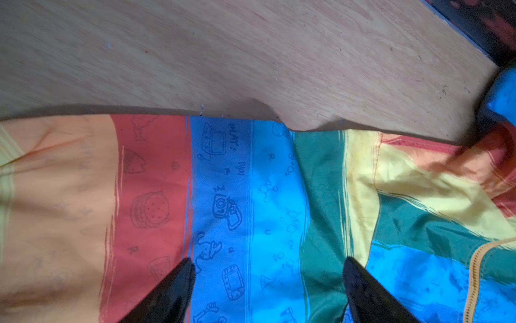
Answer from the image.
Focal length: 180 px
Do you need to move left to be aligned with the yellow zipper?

no

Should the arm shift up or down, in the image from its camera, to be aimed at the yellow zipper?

down

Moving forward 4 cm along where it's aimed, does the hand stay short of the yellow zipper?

yes

